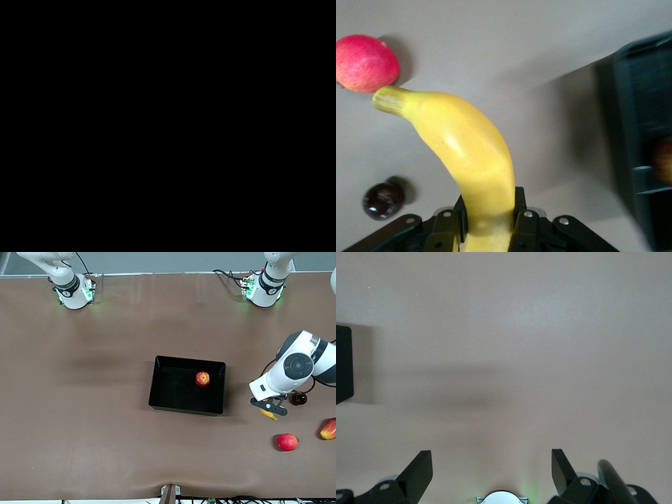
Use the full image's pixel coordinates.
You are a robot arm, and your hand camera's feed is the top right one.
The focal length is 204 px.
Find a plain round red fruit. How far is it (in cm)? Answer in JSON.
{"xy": [364, 63], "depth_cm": 25.0}
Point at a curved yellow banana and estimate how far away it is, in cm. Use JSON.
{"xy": [464, 152], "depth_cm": 11.7}
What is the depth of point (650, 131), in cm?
30.4
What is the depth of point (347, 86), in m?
0.262
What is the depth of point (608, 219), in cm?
34.5
